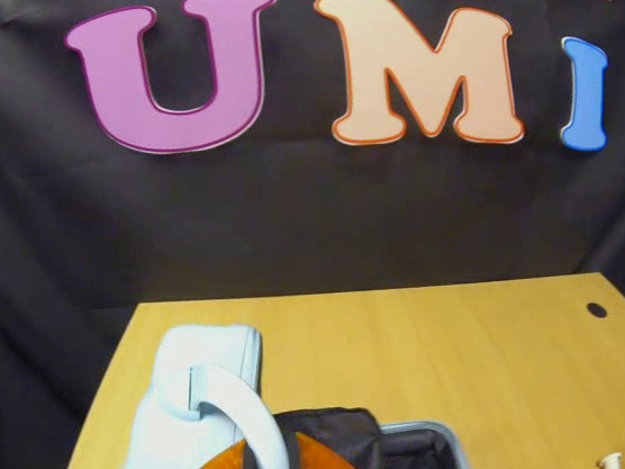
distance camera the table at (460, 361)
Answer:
Estimated at 536 millimeters.
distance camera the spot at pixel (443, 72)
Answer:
Estimated at 515 millimeters.
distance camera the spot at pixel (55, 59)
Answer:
Estimated at 429 millimeters.
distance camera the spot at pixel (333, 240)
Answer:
Estimated at 690 millimeters.
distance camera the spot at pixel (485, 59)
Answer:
Estimated at 502 millimeters.
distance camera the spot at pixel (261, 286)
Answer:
Estimated at 743 millimeters.
